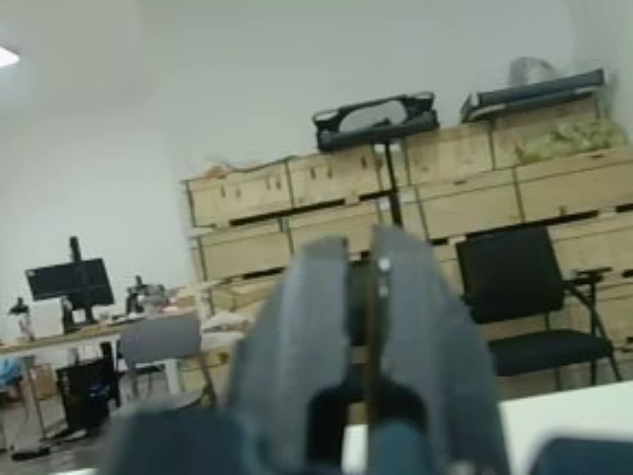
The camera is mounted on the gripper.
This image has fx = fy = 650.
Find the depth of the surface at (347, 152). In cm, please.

About 363.4 cm

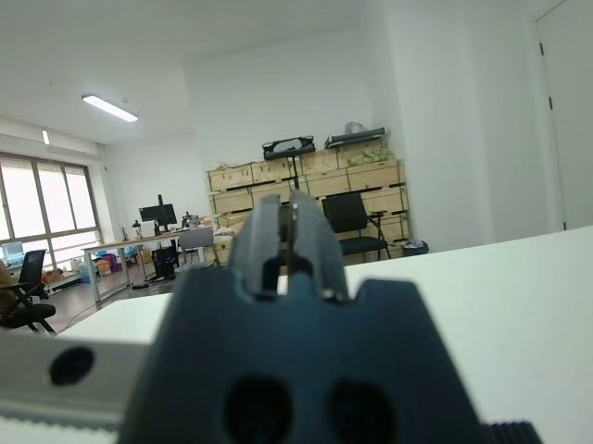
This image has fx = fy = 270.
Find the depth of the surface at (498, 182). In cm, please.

About 281.6 cm

